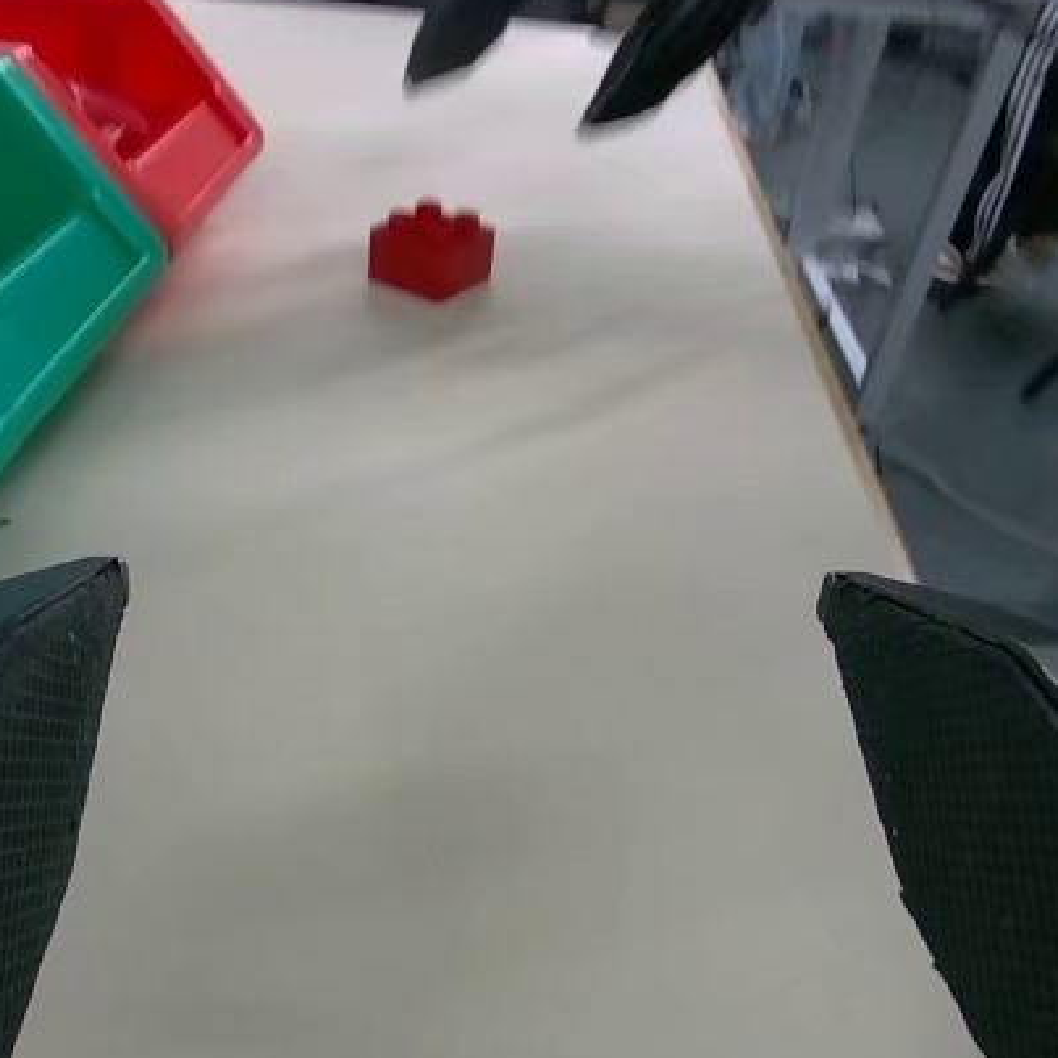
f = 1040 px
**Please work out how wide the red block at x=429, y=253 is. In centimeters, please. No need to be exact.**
3 centimeters

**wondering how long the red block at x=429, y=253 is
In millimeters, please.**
41 millimeters

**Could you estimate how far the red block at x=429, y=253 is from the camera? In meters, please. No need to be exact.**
0.33 meters

